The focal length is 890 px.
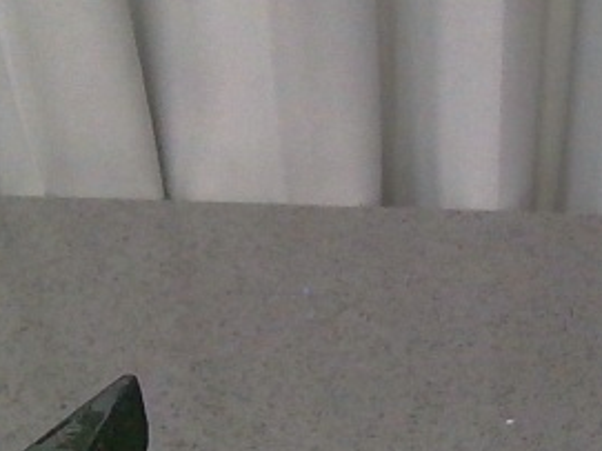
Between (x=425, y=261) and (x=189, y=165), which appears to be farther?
(x=189, y=165)

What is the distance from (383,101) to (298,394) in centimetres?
25.5

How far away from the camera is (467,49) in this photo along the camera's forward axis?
621 mm

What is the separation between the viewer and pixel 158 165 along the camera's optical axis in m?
0.717

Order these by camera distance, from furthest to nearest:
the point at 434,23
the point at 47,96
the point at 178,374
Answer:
the point at 47,96
the point at 434,23
the point at 178,374

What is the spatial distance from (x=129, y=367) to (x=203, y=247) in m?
0.130

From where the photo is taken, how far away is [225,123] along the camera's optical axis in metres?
0.681

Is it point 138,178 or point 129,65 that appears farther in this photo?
point 138,178

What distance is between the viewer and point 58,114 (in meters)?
0.684

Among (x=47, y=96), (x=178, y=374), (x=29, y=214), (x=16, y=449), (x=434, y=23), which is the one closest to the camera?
(x=16, y=449)

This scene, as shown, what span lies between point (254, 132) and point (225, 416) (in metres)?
0.243

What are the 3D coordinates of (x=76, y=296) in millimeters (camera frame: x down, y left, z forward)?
(48, 149, 624)

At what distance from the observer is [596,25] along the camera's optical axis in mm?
622

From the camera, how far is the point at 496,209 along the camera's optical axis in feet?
2.249

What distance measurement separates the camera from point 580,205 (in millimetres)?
704

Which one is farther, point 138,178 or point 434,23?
point 138,178

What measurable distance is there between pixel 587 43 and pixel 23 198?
46.0 centimetres

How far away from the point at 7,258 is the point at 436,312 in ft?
1.028

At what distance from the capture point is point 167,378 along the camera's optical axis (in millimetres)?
545

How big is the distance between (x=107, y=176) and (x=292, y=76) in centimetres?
17.6

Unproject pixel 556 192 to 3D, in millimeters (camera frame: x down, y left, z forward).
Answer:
(-27, -209, 707)

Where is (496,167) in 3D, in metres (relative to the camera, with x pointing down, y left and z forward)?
(-0.044, -0.150, 0.665)

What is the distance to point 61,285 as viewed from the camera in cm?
63.6
